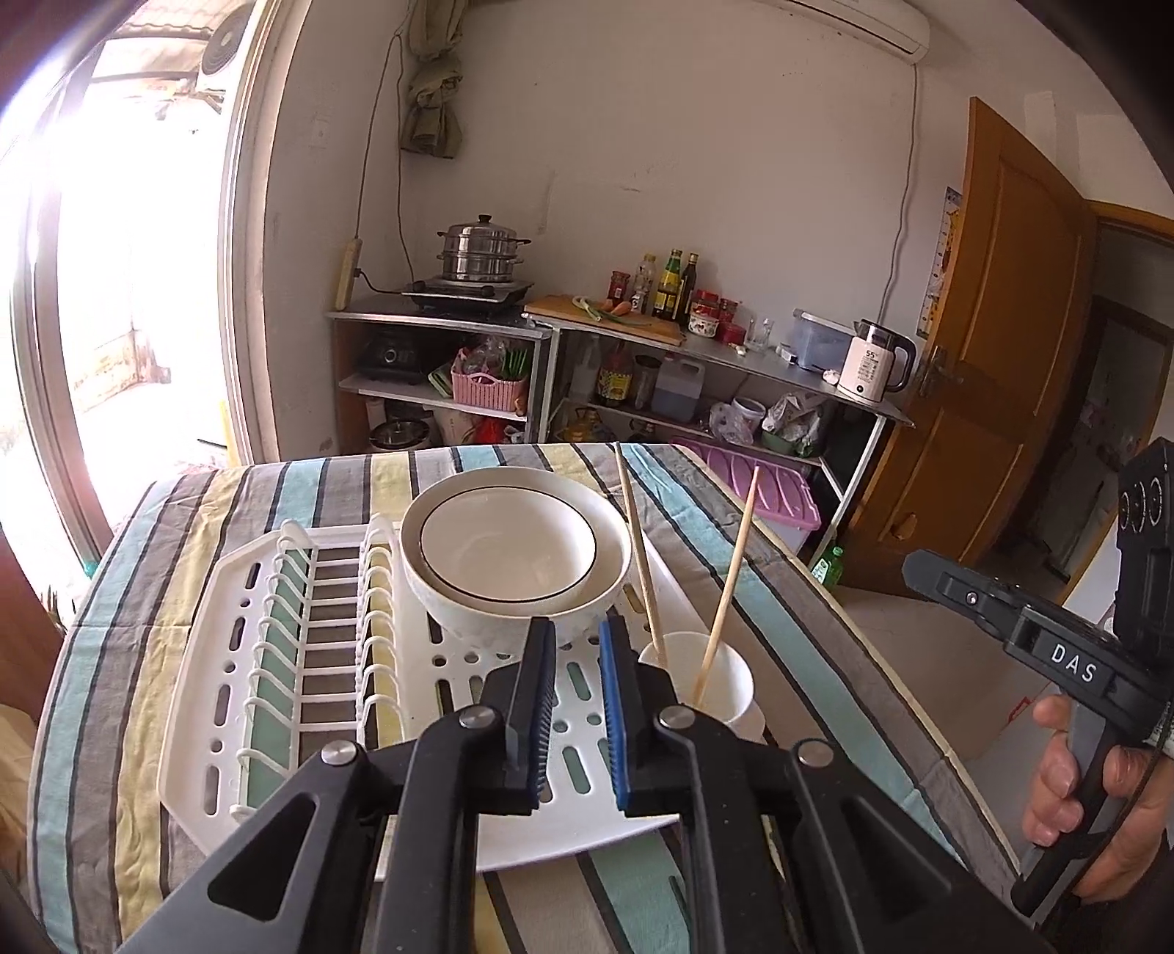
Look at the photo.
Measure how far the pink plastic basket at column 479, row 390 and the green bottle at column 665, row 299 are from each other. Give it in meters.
Approximately 0.715 metres
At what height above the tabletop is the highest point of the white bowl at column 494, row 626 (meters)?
Approximately 0.080 metres
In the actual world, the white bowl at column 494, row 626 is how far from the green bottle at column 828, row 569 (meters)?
Approximately 1.432 metres
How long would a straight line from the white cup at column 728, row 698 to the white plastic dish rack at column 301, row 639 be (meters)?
Approximately 0.286 metres
